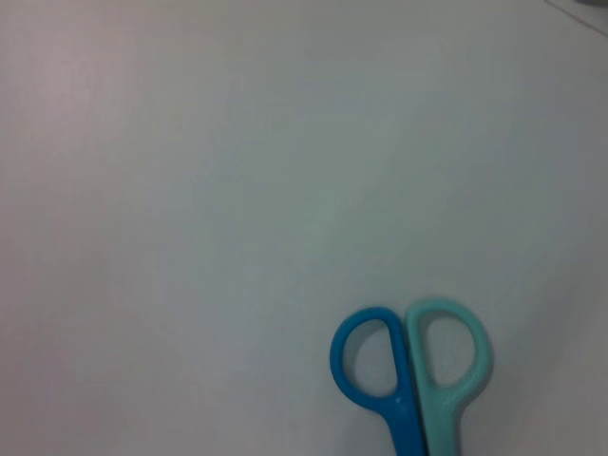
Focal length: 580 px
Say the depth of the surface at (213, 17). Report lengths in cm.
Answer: Approximately 21.8 centimeters
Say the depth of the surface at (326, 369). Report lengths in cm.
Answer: Approximately 20.5 centimeters
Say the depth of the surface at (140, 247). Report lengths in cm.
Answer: Approximately 21.5 centimeters
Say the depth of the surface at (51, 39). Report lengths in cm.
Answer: Approximately 22.4 centimeters
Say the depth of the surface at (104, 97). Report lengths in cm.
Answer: Approximately 22.0 centimeters
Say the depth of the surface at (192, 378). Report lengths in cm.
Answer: Approximately 21.0 centimeters
